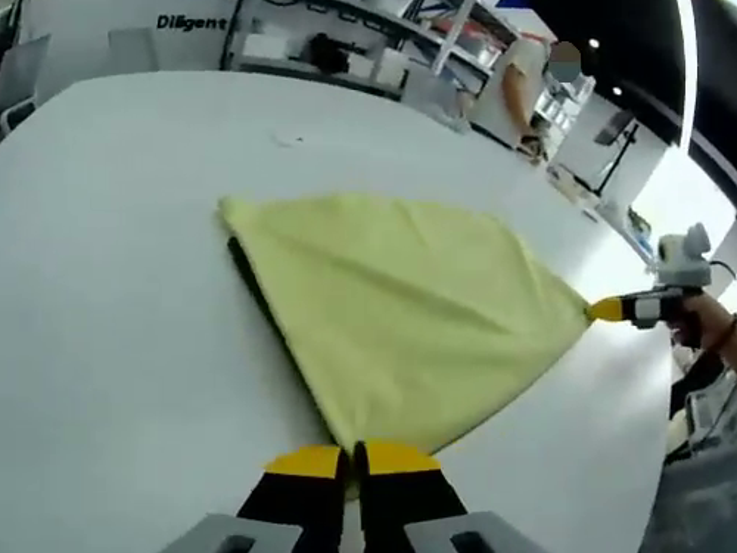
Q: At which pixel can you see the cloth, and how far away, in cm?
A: (398, 311), 19.0 centimetres
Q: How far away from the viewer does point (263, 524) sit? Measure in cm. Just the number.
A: 5.2
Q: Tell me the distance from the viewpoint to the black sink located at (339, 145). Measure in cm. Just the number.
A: Not in this picture.
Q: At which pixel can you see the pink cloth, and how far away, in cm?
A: Pink cloth not visible.
